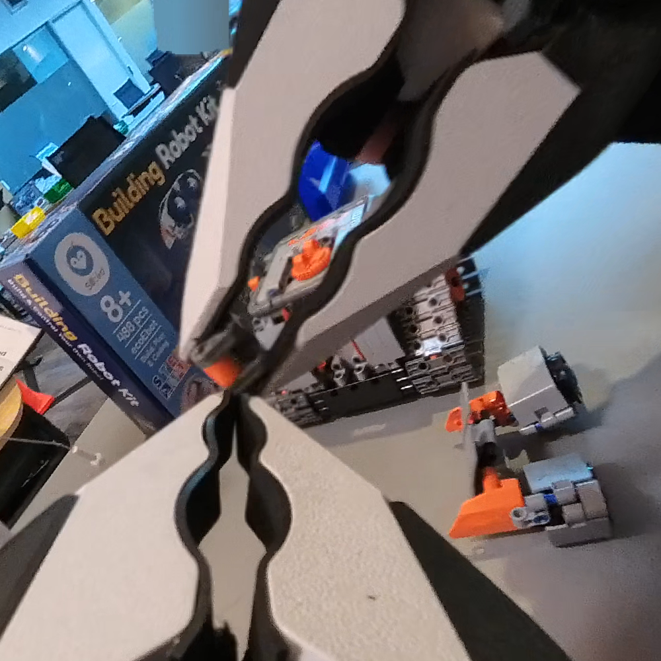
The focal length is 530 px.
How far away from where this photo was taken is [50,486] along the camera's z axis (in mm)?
586

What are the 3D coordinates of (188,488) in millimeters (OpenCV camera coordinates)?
(-26, 29, 90)

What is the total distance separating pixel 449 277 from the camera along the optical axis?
37.8 cm

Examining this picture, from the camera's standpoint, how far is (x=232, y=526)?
382 mm

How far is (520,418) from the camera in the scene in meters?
0.305

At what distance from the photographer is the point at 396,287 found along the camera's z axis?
142 millimetres

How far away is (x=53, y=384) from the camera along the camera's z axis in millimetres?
3356

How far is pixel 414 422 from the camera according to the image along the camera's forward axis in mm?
382

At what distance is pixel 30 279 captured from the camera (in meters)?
0.368

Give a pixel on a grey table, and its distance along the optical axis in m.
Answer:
(630, 238), 0.433 m

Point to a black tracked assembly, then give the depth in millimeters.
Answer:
[390,355], 365 millimeters

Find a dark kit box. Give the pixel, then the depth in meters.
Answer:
[108, 293], 0.409 meters
